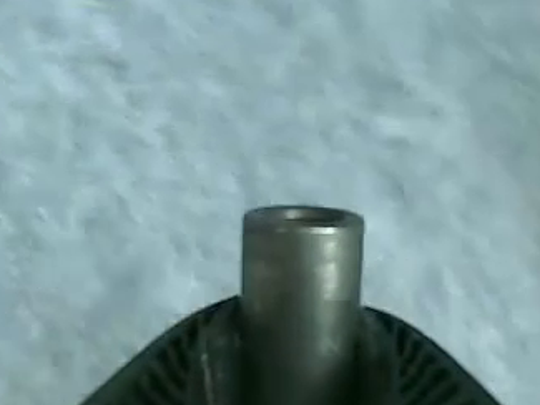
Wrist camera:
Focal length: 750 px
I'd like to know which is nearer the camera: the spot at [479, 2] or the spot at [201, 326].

The spot at [201, 326] is nearer the lens.

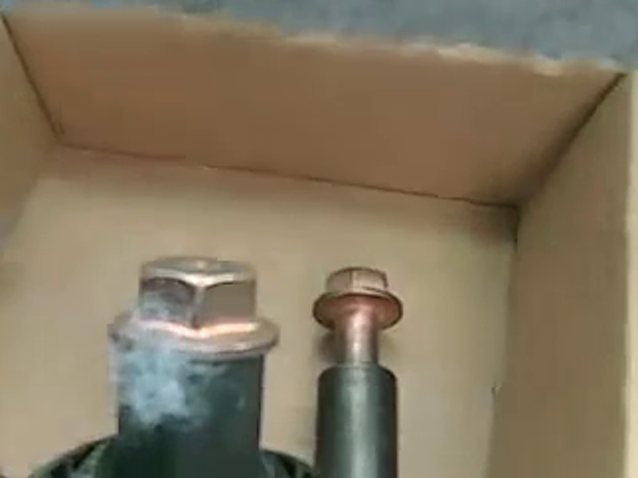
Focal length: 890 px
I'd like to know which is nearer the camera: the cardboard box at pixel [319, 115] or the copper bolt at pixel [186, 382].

The copper bolt is nearer the lens.

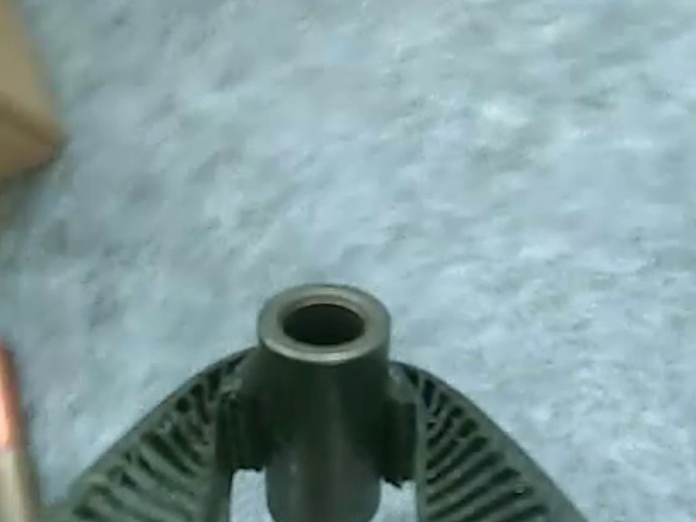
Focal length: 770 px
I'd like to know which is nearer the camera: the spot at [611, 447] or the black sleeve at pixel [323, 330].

The black sleeve at pixel [323, 330] is nearer the lens.

